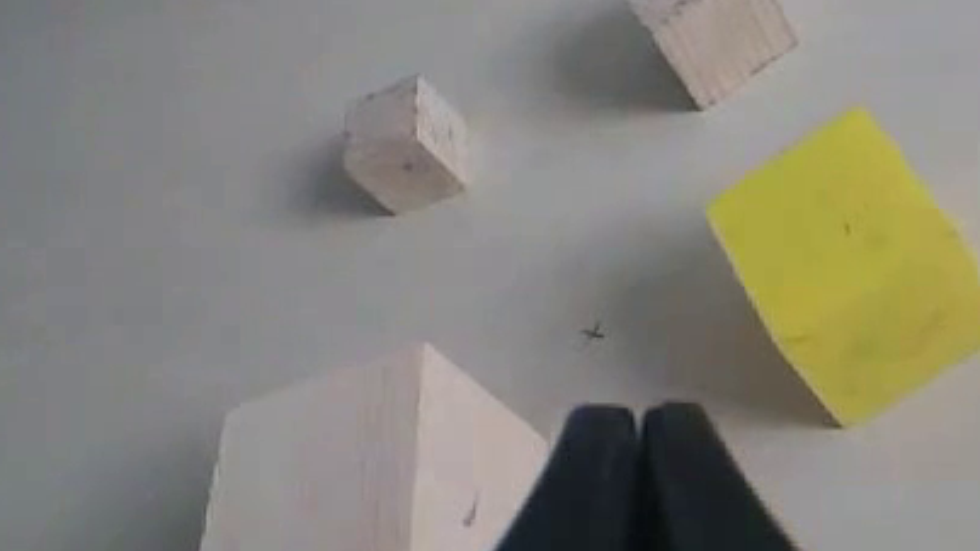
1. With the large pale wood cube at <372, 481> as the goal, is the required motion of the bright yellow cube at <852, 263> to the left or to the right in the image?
left
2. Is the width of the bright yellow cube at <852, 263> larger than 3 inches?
nope
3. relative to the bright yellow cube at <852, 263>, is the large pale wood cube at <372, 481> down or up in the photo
down
